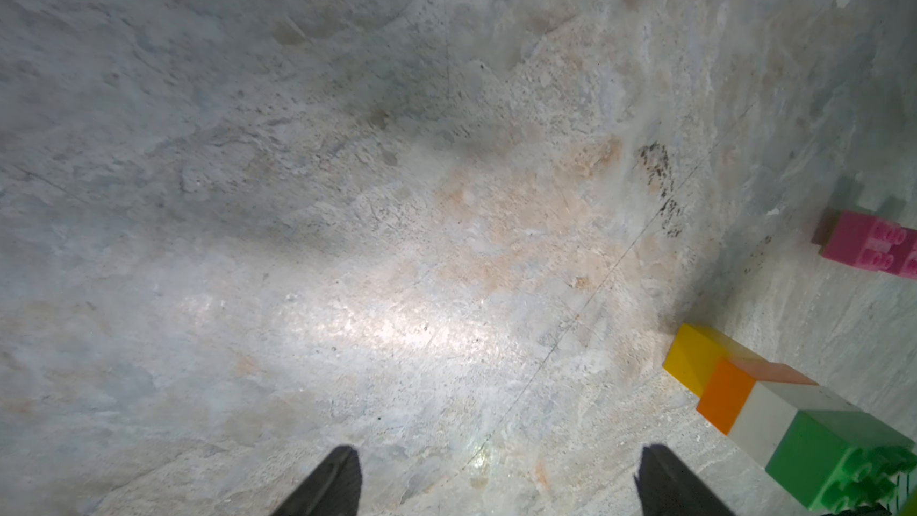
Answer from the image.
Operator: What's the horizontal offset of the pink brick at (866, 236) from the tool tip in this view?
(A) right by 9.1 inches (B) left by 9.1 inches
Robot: A
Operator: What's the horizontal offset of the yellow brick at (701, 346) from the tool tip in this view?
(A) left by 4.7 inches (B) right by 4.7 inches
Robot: B
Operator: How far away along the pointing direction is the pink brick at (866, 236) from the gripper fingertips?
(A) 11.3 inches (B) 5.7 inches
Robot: B
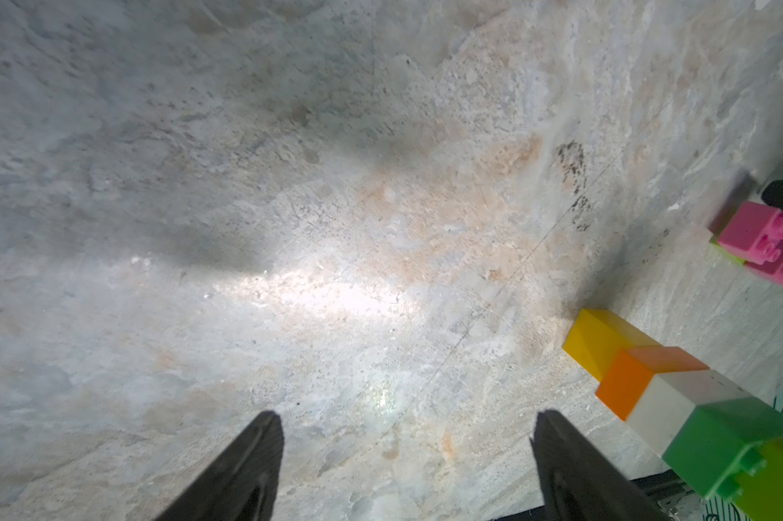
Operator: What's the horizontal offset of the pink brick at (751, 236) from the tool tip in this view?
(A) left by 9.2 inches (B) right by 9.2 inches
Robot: B
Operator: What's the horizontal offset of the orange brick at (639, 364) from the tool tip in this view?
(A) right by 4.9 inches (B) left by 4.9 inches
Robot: A
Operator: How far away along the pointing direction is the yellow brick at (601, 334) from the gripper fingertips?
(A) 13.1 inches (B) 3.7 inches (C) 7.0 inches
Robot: B
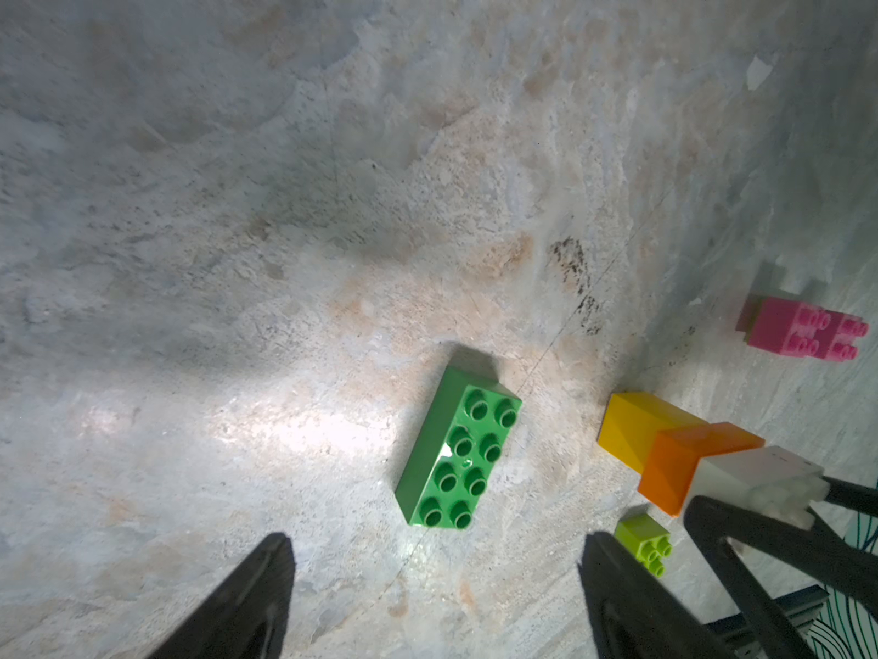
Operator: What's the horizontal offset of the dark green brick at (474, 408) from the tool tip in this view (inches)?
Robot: right by 0.6 inches
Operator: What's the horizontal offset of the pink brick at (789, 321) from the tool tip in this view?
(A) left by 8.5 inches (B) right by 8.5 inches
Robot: B
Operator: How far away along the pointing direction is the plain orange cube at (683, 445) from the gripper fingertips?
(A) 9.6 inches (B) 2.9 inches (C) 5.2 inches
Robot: B
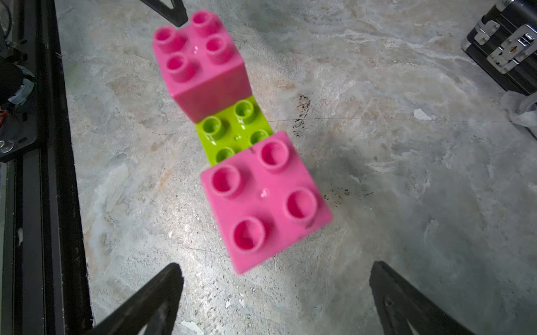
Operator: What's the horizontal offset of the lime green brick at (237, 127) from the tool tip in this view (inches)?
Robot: left by 0.7 inches
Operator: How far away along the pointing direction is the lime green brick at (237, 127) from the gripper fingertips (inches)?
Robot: 0.9 inches
